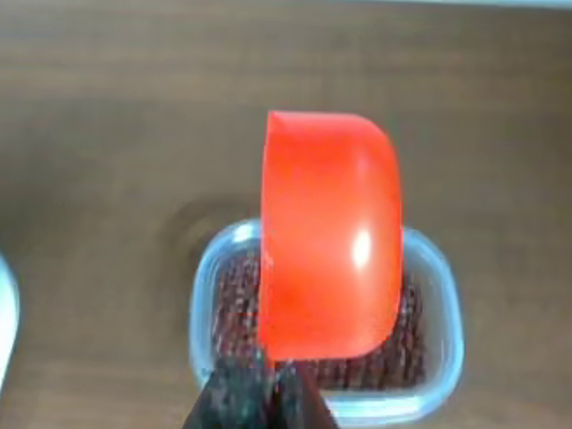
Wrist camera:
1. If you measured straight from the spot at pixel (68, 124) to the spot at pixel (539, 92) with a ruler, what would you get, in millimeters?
441 millimeters
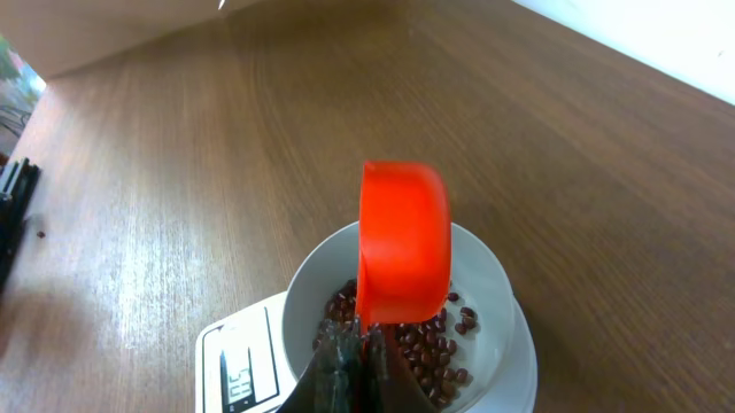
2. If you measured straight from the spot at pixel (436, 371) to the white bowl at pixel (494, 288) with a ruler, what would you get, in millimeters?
56 millimeters
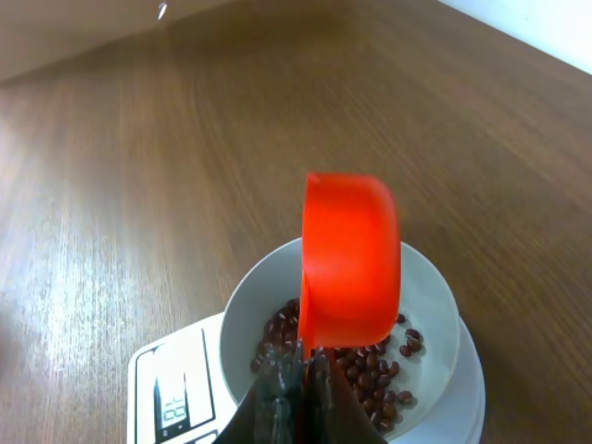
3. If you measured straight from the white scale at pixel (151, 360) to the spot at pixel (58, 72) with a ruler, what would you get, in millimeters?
723 millimeters
